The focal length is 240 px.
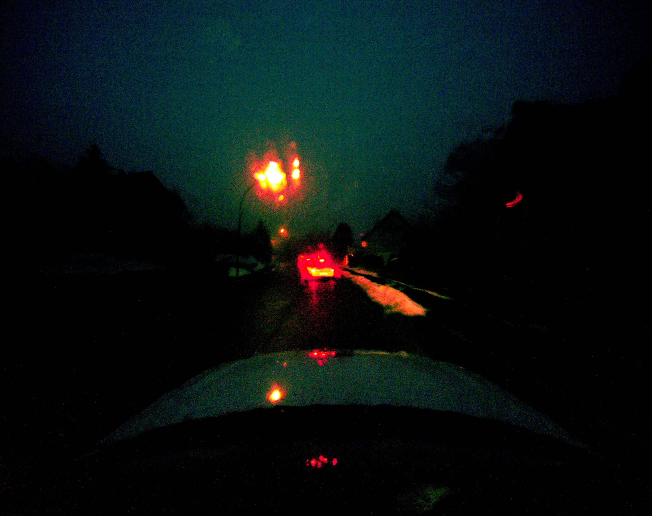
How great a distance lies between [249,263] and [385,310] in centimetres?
2449

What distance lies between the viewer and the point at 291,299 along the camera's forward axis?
8.96 meters

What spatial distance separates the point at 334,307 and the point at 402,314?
197 centimetres

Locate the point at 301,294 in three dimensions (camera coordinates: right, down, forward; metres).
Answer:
(-1.21, 1.56, 10.12)

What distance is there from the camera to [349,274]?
1939cm

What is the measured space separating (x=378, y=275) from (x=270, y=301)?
36.5 feet

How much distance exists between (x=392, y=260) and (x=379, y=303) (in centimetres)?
742

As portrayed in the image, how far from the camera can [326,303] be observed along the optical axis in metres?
8.03

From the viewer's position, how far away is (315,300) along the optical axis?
874cm

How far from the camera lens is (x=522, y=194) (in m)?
12.0

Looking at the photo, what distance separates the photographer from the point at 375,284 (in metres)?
11.4

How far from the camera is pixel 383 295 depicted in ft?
28.0

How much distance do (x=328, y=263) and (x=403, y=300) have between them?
9.47m

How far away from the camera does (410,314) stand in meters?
6.50

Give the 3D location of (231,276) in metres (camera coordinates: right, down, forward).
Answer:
(-7.28, 1.45, 17.93)

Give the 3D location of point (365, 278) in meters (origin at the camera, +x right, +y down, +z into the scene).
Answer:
(2.03, 1.24, 14.04)

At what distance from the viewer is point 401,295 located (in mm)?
7433
